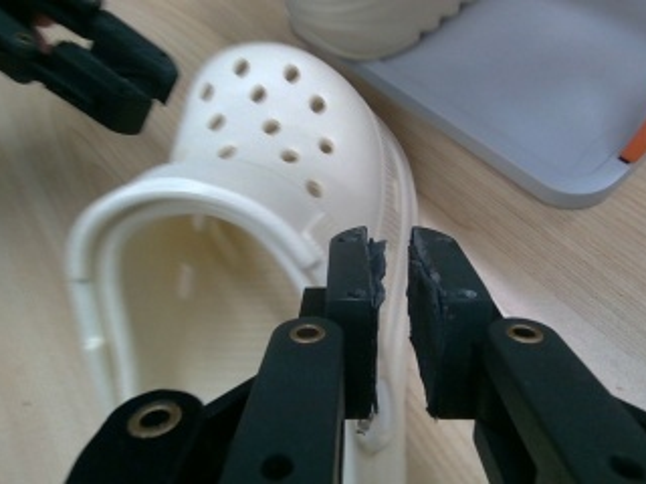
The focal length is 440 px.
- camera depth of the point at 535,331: 69 millimeters
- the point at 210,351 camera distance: 209 millimeters
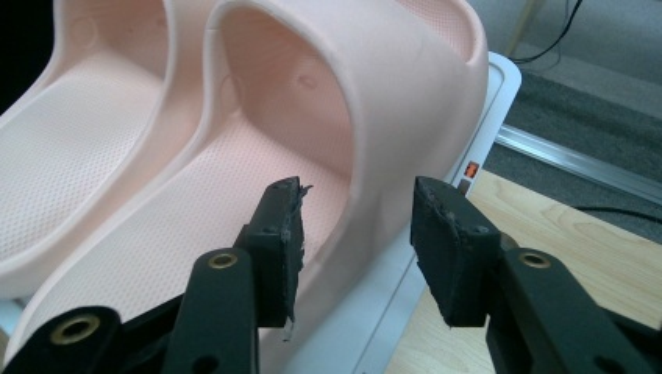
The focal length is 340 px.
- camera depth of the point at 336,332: 133 millimeters
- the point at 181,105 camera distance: 163 millimeters
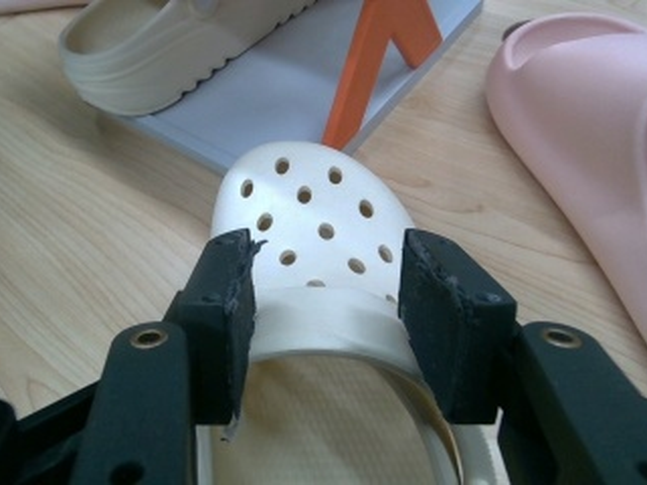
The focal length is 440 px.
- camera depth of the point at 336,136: 257 millimeters
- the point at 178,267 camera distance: 250 millimeters
